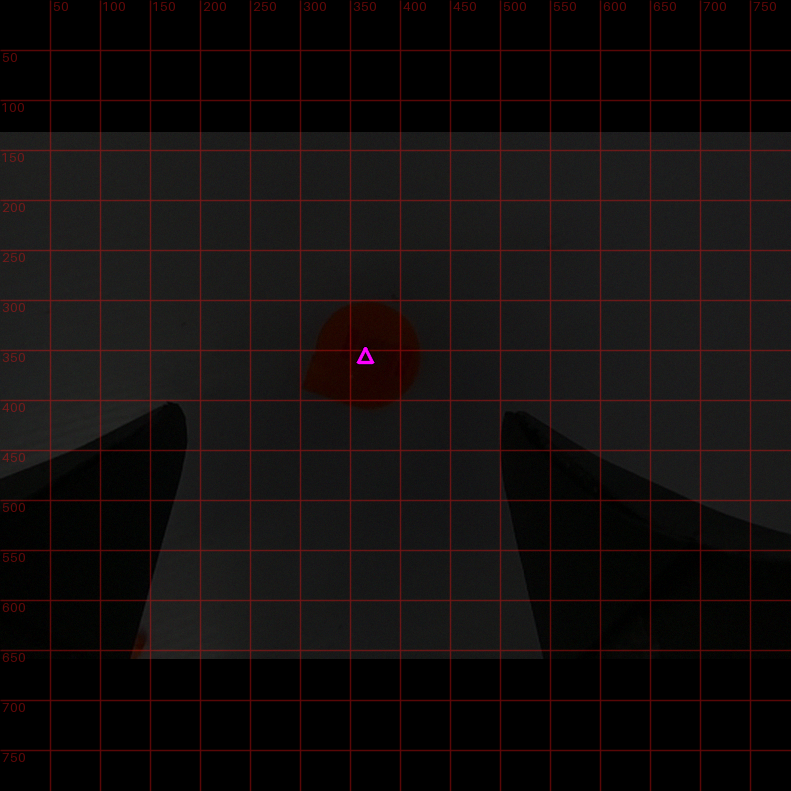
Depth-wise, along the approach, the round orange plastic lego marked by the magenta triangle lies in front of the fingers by 7.7 cm.
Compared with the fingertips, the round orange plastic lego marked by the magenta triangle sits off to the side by 0.5 cm right.
